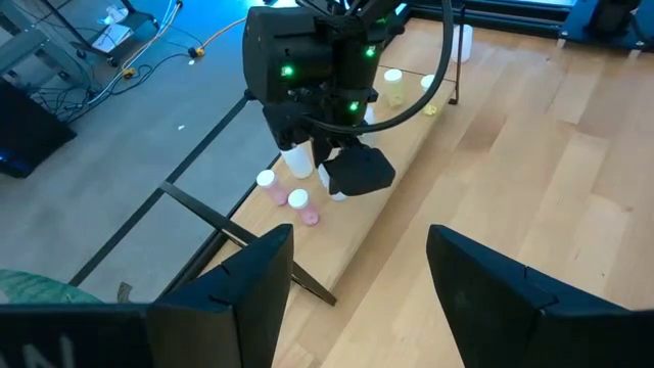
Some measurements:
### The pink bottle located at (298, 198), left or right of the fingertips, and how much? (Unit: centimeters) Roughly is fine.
left: 5cm

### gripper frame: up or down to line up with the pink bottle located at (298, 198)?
down

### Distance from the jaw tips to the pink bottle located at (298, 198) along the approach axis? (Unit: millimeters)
~301mm

